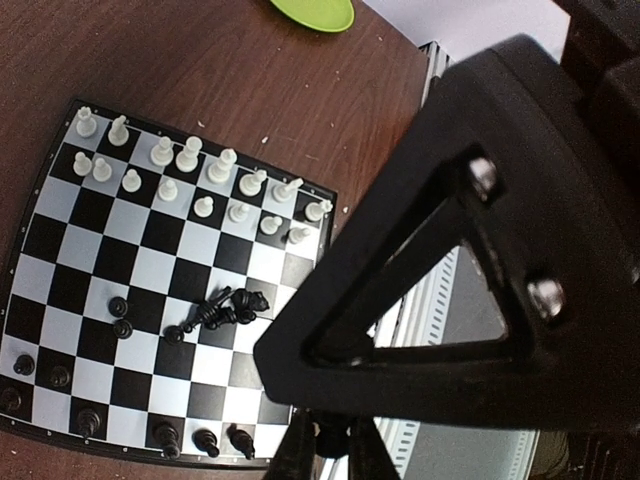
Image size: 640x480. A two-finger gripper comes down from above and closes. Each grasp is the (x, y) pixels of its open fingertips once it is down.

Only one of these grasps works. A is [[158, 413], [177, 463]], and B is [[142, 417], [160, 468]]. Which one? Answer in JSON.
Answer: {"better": "A", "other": "slips"}

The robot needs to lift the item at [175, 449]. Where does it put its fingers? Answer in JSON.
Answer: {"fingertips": [[167, 412], [167, 466]]}

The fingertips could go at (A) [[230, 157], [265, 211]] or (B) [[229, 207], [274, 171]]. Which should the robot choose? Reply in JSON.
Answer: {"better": "B", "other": "blocked"}

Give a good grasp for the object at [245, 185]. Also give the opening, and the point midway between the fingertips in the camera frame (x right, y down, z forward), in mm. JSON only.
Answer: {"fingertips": [[243, 199], [255, 168]], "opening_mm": 33, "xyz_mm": [-71, -59, 290]}

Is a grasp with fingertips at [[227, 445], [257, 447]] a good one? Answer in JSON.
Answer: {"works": true}

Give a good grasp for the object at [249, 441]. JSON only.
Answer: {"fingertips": [[242, 462], [244, 426]]}

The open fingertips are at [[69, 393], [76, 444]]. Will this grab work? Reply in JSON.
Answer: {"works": false, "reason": "slips"}

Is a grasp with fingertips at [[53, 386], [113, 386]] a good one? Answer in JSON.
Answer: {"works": false, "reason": "misses"}

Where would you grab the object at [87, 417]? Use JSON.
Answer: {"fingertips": [[66, 420], [111, 421]]}

